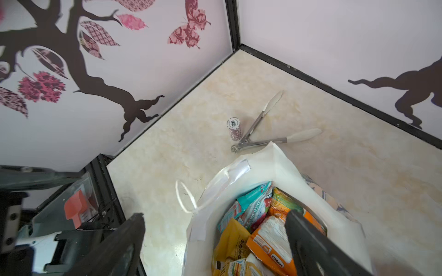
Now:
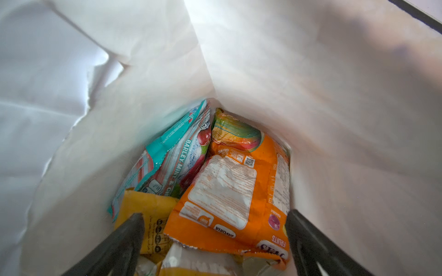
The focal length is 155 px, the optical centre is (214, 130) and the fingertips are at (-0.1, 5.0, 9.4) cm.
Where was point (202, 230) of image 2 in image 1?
[264, 253]
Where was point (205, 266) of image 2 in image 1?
[265, 272]
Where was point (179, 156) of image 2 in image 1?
[253, 209]
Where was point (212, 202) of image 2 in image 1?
[270, 240]
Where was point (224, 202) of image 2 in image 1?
[277, 243]
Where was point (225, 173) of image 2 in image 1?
[278, 227]
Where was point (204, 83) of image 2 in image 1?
[271, 173]
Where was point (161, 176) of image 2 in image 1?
[243, 217]
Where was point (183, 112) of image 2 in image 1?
[257, 185]
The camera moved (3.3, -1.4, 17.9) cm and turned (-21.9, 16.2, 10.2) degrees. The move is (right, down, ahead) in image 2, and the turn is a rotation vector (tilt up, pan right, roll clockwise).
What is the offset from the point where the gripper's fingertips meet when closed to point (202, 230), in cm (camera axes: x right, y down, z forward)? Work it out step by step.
Match in image 1: (264, 253)
Lens distortion: small, but non-square pixels can throw off triangulation
Depth by eye ~ 13.2 cm
Right of the camera ~ -1.0 cm
Down from the camera ~ 7.9 cm
Offset = (right, down, depth) - fingertips = (-1.0, 7.9, 13.2) - (-0.1, 5.0, 9.4) = (-0.9, 2.9, 3.8) cm
Is that point where the fingertips would close? no
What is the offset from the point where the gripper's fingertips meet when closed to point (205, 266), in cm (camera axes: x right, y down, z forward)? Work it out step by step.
Match in image 1: (265, 272)
Lens distortion: small
Corrected for the turn = (265, 272) rotated by (21.9, -16.2, -10.2) degrees = (227, 179)
Parallax in y = 179 - 266 = -87 px
Pixels from centre = 179 - 130 = 49 px
Depth = (focal length * move down - pixels from centre * move ahead) / parallax = (155 * (-1.4) - 49 * 17.9) / (-87) = (-217 - 877.1) / (-87) = -1094.1 / (-87) = 12.6 cm
Right of the camera ~ -0.8 cm
Down from the camera ~ 10.3 cm
Offset = (right, down, depth) - fingertips = (-0.8, 10.3, 12.6) - (-0.1, 5.0, 9.4) = (-0.7, 5.3, 3.2) cm
Is that point where the fingertips would close? no
